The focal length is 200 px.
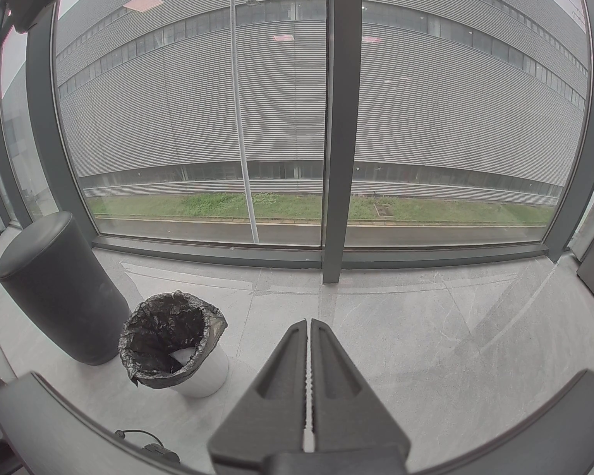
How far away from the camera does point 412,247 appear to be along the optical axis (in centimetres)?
84.7

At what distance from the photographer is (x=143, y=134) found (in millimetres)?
644

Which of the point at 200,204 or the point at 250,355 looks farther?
the point at 200,204

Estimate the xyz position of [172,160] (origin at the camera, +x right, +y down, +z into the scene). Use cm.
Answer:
(-51.0, -30.2, 70.8)

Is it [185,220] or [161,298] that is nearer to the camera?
[161,298]

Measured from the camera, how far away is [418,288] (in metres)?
0.729

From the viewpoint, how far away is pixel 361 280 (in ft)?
2.593

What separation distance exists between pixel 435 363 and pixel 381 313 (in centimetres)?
24.9

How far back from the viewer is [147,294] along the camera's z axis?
2.415 feet

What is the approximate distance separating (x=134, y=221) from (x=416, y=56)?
1433mm

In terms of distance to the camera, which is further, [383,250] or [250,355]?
[383,250]

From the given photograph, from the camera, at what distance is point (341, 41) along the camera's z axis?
12.62 inches

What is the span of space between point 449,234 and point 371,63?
2.602ft

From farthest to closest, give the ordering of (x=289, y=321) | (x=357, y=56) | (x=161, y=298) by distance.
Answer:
(x=289, y=321) → (x=161, y=298) → (x=357, y=56)

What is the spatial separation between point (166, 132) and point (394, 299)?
108.8 cm

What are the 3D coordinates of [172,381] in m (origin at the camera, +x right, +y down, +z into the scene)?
(-0.241, 0.287, 0.314)

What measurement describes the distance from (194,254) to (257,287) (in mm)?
346

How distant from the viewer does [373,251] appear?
2.805 feet

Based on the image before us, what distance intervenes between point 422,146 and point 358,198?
0.306m

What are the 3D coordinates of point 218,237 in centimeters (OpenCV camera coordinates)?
(-36.6, 0.2, 91.4)

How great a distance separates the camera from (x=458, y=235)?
31.46 inches

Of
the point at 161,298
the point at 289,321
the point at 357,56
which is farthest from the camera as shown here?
the point at 289,321

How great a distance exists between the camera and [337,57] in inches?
13.56
